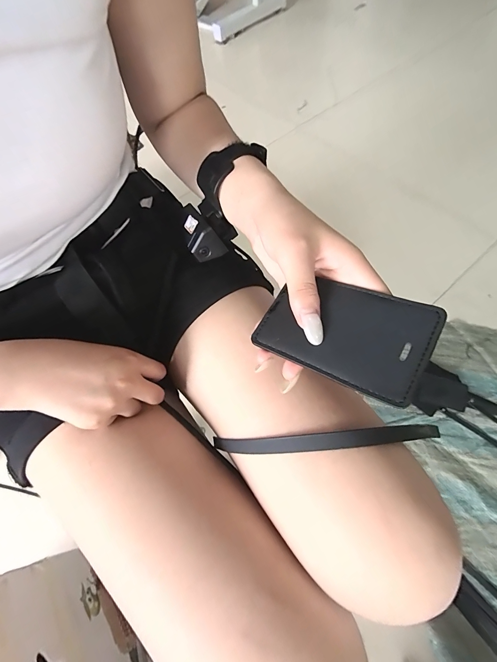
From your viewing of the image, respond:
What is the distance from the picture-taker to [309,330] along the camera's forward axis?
0.185 meters

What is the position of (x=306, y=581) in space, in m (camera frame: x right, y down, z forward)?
(0.037, 0.158, 0.195)

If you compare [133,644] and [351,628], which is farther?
[133,644]

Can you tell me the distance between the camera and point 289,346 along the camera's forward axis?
191 mm

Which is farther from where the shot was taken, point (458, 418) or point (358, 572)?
point (458, 418)

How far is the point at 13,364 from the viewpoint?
0.759 ft

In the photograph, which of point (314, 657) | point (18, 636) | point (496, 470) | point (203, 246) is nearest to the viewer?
point (314, 657)

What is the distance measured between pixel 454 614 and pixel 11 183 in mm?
835

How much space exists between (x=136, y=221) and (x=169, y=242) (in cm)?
3.8

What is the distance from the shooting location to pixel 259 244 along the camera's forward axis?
0.791ft

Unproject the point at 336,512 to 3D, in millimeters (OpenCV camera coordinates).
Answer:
(51, 107, 181)

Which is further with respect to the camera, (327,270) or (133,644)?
(133,644)

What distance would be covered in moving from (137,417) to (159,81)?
0.300 metres

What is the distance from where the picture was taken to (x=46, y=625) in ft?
1.192

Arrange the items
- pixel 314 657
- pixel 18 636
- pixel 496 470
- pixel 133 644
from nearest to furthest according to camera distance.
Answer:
pixel 314 657, pixel 18 636, pixel 133 644, pixel 496 470

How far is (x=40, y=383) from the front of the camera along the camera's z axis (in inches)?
9.16

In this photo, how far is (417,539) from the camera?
0.163 metres

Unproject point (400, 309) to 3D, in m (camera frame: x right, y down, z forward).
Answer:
(0.088, -0.012, 0.178)

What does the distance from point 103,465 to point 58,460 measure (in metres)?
0.050

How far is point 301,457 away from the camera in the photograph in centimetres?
20.3

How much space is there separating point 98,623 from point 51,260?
20.05 inches

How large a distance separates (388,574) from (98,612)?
49.7 cm

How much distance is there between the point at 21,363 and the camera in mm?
233
